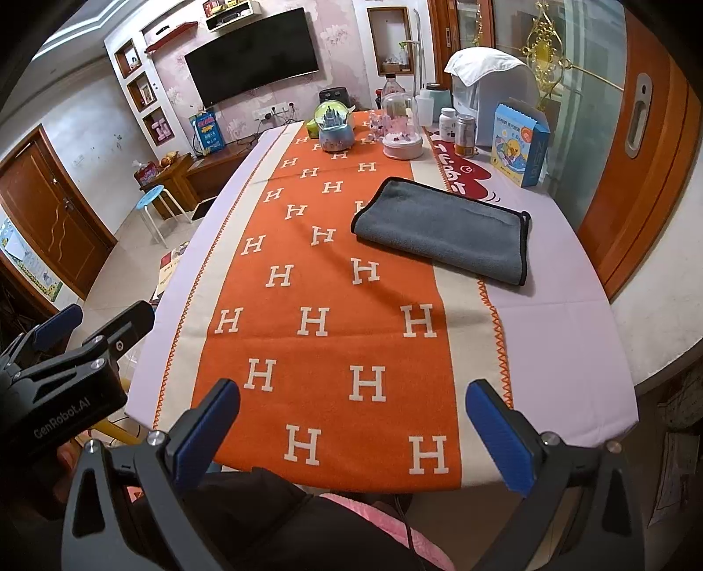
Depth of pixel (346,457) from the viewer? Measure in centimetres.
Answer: 27.4 cm
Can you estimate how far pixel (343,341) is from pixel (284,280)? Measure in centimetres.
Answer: 15.7 cm
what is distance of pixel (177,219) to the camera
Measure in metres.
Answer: 2.181 m
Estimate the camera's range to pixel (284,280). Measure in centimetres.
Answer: 43.9 cm
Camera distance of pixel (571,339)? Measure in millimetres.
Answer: 295 mm
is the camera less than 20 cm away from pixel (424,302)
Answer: no
